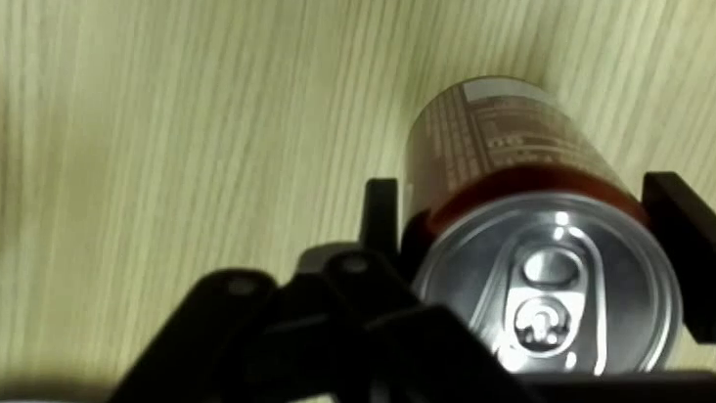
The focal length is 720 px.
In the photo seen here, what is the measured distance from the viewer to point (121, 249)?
0.979ft

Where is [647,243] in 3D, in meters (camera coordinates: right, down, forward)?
(0.056, 0.008, 0.137)

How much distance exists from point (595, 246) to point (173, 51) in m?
0.182

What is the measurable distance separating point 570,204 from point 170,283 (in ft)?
0.675

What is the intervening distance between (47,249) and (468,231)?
0.722ft

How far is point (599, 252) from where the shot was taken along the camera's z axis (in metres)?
0.139

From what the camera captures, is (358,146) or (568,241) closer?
(568,241)

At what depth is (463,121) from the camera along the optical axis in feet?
0.602

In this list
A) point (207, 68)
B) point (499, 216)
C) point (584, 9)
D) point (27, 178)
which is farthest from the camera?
point (27, 178)

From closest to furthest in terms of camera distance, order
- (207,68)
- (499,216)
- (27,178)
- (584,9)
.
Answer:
(499,216) < (584,9) < (207,68) < (27,178)

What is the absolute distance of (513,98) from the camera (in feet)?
0.634

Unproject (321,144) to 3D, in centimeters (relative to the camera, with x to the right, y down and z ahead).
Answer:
(-1.4, -2.2, 27.2)

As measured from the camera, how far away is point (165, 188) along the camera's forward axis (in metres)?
0.286

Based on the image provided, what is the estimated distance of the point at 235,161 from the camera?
0.279 m

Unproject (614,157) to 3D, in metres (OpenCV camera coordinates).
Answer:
(0.096, -0.016, 0.263)

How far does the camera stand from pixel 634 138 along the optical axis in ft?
0.850

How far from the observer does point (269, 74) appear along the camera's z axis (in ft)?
0.870

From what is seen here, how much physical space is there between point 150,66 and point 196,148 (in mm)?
35

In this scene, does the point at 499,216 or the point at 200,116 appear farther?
the point at 200,116

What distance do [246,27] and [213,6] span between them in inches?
0.55

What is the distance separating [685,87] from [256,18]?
0.156m

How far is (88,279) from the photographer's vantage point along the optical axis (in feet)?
1.001

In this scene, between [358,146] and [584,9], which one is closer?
[584,9]
